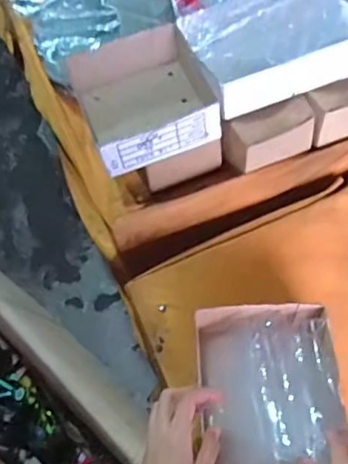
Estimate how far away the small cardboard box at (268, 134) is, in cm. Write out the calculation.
Endpoints: (222, 152), (314, 120)
Real size ≈ 13.1 cm
Apparent size = √((314 - 222)² + (152 - 120)²) = 97 px
Focal length ≈ 530 px
Depth = focal length · real size / apparent size = 530 · 13.1 / 97 = 71.6 cm
